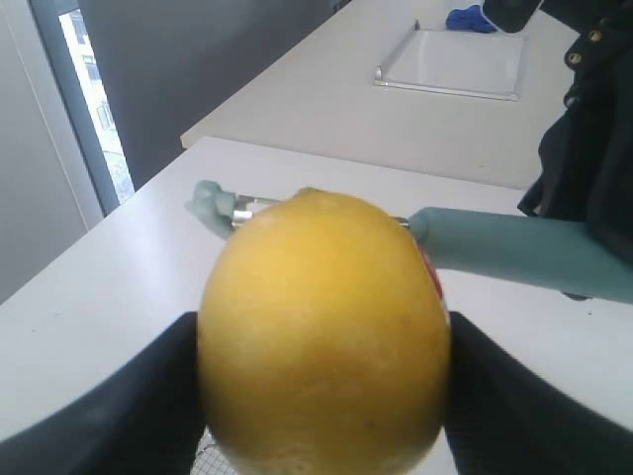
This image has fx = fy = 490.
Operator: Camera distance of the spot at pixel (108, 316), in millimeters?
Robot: 506 mm
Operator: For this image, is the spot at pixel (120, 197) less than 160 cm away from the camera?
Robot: Yes
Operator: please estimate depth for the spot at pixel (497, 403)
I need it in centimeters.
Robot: 8.1 cm
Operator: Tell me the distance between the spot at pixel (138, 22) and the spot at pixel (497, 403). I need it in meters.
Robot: 1.138 m
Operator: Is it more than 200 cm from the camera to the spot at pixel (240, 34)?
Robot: No
